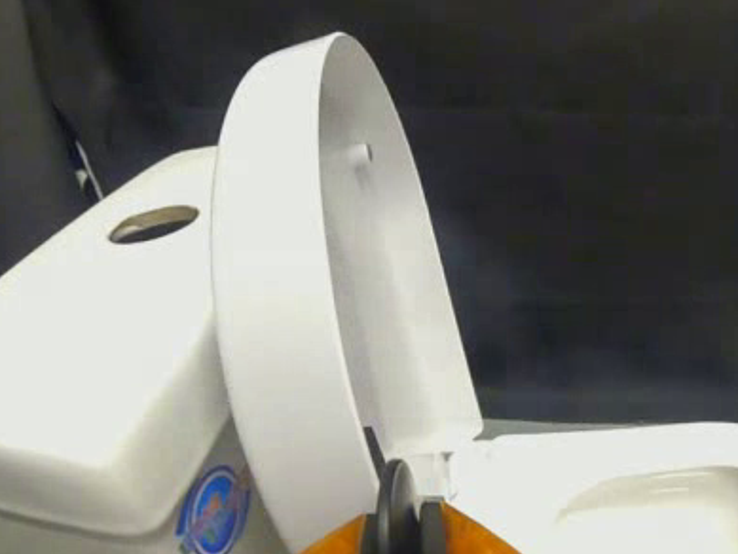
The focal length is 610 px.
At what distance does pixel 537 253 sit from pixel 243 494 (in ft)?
3.12

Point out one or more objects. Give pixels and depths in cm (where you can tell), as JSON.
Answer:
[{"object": "round sticker", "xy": [213, 513], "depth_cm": 21.1}, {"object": "round flush button", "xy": [152, 224]}, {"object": "toilet lid", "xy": [329, 272]}, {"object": "tank", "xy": [61, 367], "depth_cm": 20.5}, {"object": "open bowl", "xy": [682, 543]}]

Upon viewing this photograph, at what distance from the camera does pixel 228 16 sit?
0.89 meters

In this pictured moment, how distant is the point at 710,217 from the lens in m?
0.99

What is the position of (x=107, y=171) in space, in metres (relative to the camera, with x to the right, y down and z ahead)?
(-0.495, -0.223, 1.061)

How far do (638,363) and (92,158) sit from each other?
4.037 ft

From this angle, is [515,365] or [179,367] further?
[515,365]

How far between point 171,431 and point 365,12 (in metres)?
0.85

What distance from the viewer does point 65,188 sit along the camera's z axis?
3.333 ft

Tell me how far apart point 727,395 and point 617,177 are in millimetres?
735

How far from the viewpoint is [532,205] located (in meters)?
1.04

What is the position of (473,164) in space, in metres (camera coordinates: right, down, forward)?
(0.175, -0.218, 1.004)

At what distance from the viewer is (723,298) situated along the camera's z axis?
1.10m

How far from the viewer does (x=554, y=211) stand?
103.9 centimetres

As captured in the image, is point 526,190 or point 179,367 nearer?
point 179,367

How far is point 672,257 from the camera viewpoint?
1.06 m

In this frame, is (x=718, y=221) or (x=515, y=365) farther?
(x=515, y=365)

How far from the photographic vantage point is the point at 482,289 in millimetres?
1179
